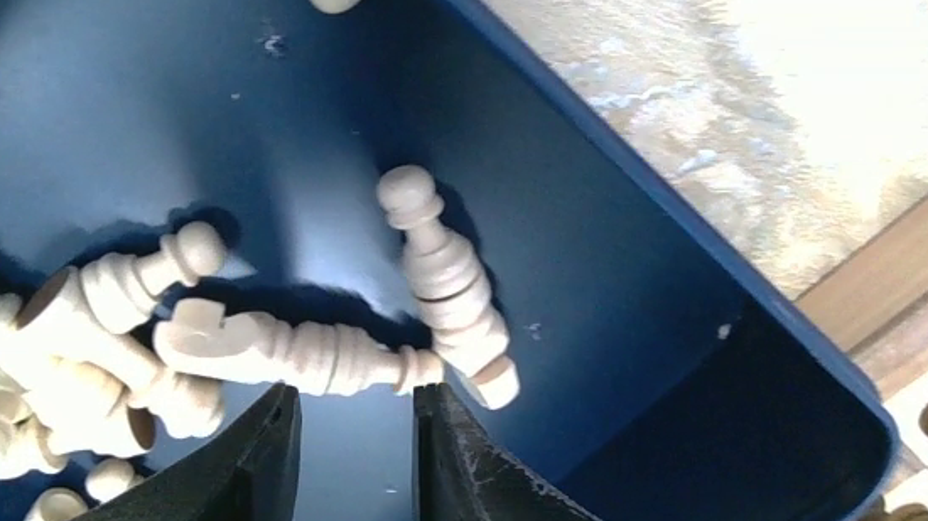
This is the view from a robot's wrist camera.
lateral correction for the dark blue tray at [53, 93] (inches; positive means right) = -2.3
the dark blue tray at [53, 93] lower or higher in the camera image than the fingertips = higher
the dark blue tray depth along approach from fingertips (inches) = 1.4
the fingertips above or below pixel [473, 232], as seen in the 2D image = below
